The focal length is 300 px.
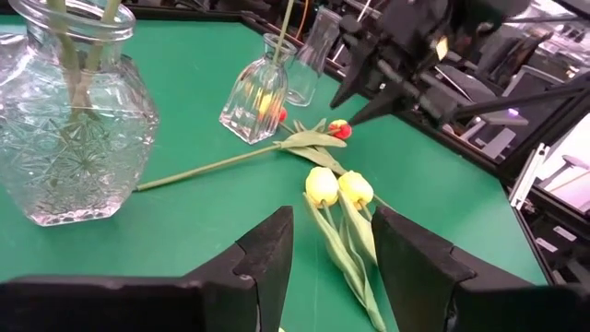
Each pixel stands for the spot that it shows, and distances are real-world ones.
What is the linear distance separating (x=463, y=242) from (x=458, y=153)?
0.364 meters

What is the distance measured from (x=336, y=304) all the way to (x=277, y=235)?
17.0 cm

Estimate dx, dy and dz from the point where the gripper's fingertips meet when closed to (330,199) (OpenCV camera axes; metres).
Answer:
(0.021, 0.010, 0.177)

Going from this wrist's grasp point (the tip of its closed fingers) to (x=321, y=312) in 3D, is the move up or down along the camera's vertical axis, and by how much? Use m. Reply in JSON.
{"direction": "down", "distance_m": 0.084}

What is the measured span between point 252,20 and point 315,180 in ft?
2.018

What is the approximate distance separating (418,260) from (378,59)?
34.4 centimetres

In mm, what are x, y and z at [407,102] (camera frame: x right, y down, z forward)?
(127, -77, 347)

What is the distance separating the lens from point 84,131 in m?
0.146

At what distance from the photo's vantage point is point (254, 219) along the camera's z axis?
0.256m

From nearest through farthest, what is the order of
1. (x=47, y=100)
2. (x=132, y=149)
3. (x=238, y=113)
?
(x=47, y=100)
(x=132, y=149)
(x=238, y=113)

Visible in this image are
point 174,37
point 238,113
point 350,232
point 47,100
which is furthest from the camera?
point 174,37

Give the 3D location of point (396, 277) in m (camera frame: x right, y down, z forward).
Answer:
(0.025, 0.027, 0.075)

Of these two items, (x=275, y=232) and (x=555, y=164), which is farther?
(x=555, y=164)

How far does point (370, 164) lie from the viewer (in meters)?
0.437

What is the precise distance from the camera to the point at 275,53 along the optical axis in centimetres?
30.3

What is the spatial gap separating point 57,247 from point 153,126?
0.090 meters

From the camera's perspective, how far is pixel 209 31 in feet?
1.912

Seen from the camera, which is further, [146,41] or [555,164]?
[555,164]

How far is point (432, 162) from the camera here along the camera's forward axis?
56.5cm

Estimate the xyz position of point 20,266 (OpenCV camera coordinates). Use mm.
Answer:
(-147, 51, 157)

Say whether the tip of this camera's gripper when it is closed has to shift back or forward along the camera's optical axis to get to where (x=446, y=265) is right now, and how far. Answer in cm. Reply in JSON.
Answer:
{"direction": "back", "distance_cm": 4.5}

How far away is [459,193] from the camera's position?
50.4cm

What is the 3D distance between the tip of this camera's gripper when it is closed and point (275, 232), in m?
0.032

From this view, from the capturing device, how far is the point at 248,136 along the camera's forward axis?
1.102ft

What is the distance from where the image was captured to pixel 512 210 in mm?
556

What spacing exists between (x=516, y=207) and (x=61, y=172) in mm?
703

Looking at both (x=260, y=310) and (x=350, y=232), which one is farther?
(x=350, y=232)
